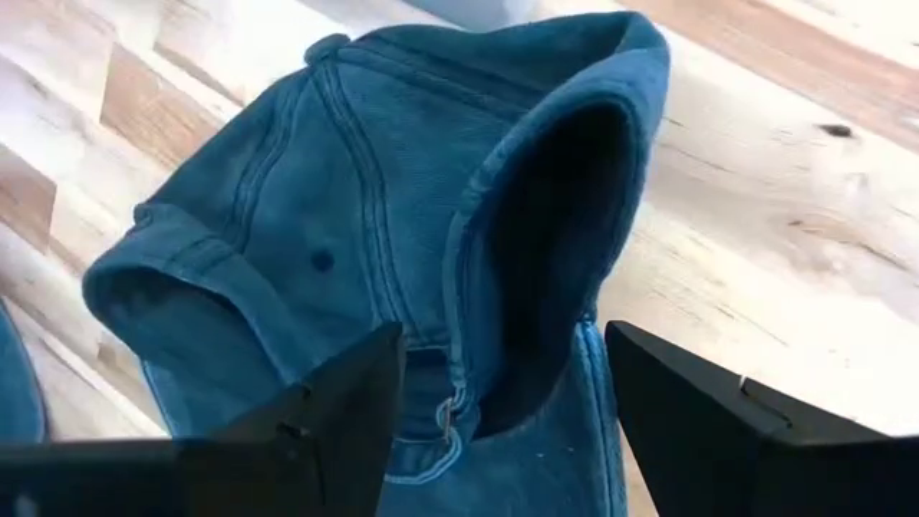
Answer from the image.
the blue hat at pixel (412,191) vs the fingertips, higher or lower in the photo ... Higher
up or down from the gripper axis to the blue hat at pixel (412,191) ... Up
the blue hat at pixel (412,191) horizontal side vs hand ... Left
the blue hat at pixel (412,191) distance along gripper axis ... 4.6 cm
